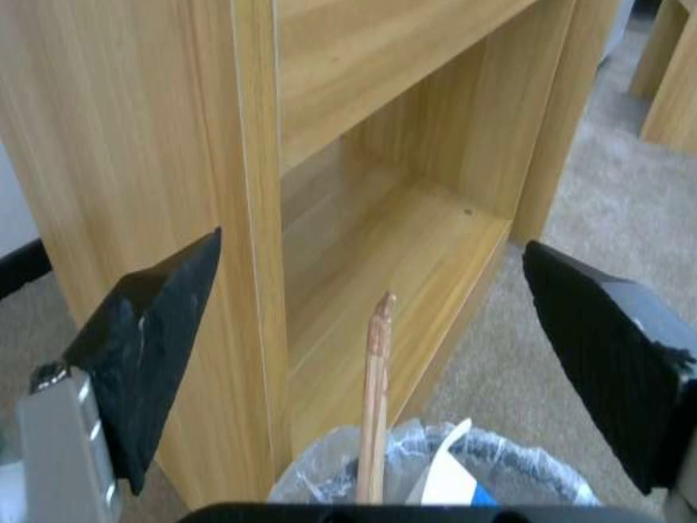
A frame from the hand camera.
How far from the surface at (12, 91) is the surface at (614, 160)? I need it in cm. 124.6 centimeters
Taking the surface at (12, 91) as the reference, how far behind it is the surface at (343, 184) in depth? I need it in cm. 50.1 centimeters
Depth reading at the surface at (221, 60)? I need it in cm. 12.6 centimeters
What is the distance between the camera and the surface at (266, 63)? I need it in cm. 12.7 centimeters
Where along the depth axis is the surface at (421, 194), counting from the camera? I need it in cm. 76.6 centimeters
